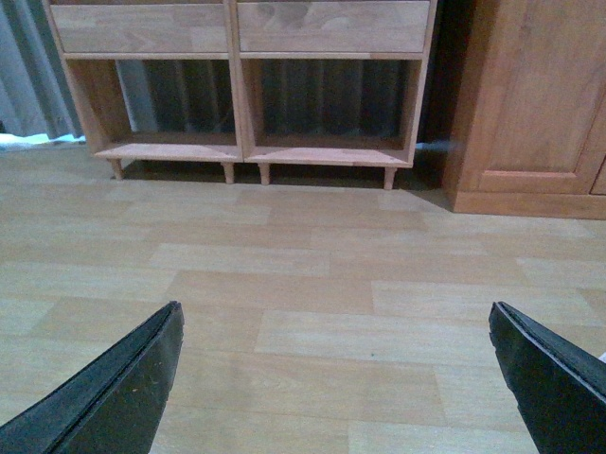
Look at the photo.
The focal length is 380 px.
I'd like the distance from the camera to pixel (591, 358).
77 millimeters
Which sits in front relative to the camera, pixel (501, 350) or the shelf at (243, 94)?
pixel (501, 350)
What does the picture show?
A bare light wood floor with pale wooden shelving units and a darker brown cabinet at the back, a bluish curtain behind them, and two dark gripper fingers in the foreground.
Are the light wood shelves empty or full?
Empty
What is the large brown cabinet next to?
The large brown cabinet is next to a light wood shelving unit.
